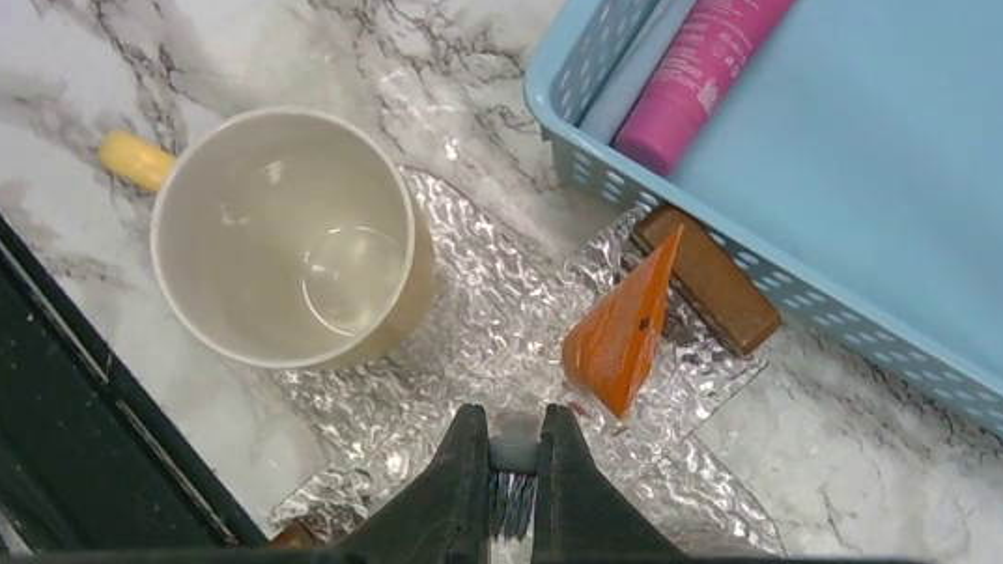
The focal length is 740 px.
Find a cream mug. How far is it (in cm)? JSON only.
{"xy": [290, 232], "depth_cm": 30.1}
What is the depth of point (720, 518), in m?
0.320
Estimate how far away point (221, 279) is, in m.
0.247
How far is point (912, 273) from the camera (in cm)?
32.9
